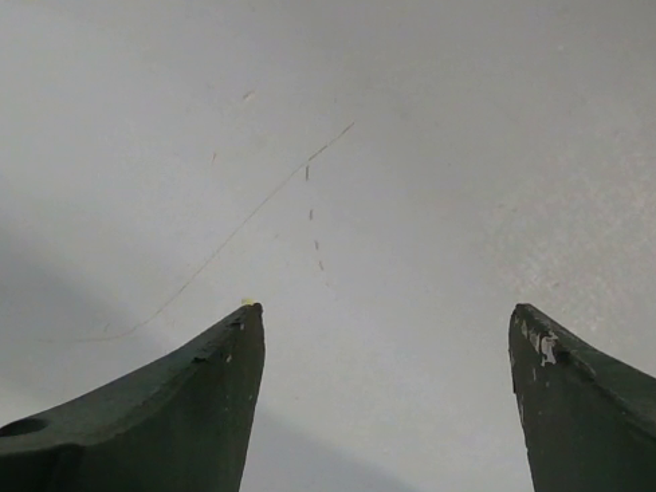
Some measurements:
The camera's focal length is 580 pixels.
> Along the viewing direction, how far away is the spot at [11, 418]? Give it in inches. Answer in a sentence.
The range from the camera to the spot at [11, 418] is 11.2 inches.
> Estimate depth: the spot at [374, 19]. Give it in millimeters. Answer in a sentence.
The range from the camera to the spot at [374, 19] is 216 millimeters.
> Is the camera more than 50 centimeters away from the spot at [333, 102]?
No.
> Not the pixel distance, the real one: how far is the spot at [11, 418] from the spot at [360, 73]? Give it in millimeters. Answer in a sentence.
In the real scene, the spot at [11, 418] and the spot at [360, 73] are separated by 226 millimeters, point to point.
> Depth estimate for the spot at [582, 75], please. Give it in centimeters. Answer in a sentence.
The depth of the spot at [582, 75] is 23.6 centimeters.
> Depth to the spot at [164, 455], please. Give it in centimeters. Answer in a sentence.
The camera is separated from the spot at [164, 455] by 8.6 centimeters.
